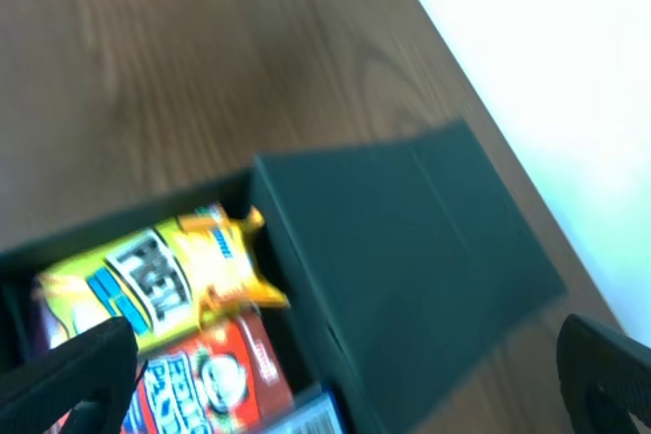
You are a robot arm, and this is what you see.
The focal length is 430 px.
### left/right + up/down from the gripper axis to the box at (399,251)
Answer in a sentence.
It's 4 cm to the right and 11 cm down in the gripper's frame.

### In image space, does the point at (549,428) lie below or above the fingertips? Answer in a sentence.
The point at (549,428) appears below the fingertips in the picture.

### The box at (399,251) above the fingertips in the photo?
Yes.

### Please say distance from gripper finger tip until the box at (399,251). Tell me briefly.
The box at (399,251) sits 25 cm from the gripper's fingertips.

